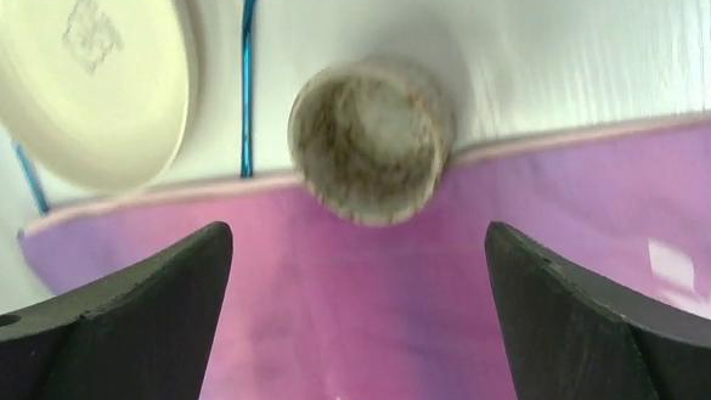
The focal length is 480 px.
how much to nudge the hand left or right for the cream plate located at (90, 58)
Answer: left: 17 cm
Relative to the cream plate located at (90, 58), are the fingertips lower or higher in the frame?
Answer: lower
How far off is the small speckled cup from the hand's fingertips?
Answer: 9 cm
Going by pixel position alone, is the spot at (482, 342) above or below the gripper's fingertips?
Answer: below
